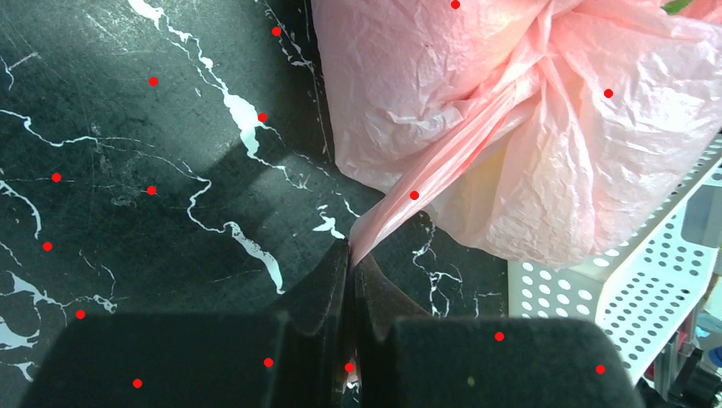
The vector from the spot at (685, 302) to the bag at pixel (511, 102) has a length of 48 cm.
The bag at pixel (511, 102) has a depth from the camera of 13 cm.
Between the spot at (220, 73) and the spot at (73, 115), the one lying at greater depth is the spot at (220, 73).
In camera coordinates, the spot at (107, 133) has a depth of 13 cm.
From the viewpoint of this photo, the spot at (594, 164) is 15 cm away.
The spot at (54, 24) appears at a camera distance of 12 cm.
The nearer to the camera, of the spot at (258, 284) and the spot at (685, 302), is the spot at (258, 284).
